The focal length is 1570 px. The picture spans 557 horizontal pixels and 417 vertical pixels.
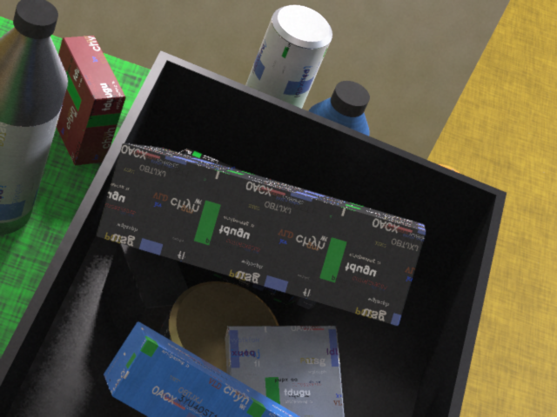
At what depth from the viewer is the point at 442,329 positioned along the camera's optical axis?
49.23 inches

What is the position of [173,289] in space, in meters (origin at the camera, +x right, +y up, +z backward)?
(-0.078, -0.060, -1.162)

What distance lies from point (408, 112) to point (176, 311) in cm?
73.3

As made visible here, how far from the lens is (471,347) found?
3.712 ft

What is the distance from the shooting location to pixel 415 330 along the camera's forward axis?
1.291 meters

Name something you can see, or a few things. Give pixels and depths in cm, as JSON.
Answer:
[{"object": "bottle", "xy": [27, 108], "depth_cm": 113.4}, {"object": "block", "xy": [141, 288], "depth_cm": 115.3}]

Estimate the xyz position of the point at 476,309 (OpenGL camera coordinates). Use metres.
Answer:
(0.146, -0.075, -1.160)

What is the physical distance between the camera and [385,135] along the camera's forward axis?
5.958 feet

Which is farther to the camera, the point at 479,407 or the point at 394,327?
the point at 479,407

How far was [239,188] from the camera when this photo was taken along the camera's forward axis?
1.034 m

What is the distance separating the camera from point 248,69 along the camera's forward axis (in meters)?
1.785

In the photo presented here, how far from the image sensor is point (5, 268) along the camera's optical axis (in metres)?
1.210

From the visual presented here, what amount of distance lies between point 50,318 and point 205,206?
0.595ft

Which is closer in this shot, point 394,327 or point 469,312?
point 469,312

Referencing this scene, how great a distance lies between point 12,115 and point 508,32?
5.851ft

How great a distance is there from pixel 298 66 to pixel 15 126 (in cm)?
27.2

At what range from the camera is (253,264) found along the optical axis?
1.034 m

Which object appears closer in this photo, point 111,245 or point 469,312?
point 469,312
